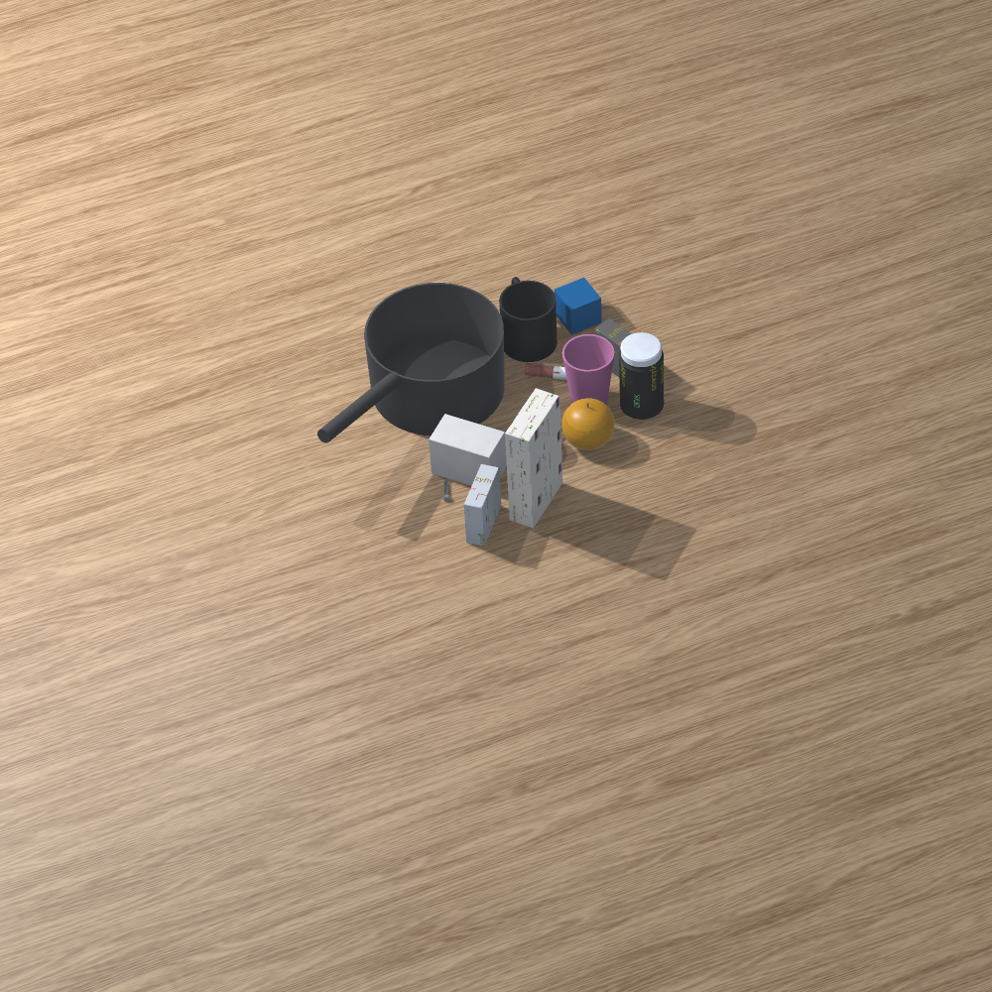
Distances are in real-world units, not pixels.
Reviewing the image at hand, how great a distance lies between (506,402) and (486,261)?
0.30 m

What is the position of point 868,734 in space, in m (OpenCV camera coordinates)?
(0.491, 0.315, 4.558)

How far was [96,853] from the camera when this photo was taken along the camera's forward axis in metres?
4.48

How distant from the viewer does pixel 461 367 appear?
5.04 metres

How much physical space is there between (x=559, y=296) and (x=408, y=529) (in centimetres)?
46.3

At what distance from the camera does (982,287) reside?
5.11m

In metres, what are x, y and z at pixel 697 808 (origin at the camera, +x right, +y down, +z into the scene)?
(0.262, 0.406, 4.487)

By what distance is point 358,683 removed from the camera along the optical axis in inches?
183.09

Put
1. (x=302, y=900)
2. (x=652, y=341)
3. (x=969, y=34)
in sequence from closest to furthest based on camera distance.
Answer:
(x=302, y=900) → (x=652, y=341) → (x=969, y=34)

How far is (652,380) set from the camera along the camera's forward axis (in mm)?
4897

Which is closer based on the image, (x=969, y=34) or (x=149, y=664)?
(x=149, y=664)

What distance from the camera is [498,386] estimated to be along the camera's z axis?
4959 mm

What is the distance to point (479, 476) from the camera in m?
4.79

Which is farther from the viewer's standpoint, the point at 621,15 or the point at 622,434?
the point at 621,15

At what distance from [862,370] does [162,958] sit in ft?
4.54

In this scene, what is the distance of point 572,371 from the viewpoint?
490.2 centimetres

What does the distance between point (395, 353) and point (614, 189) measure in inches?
18.72
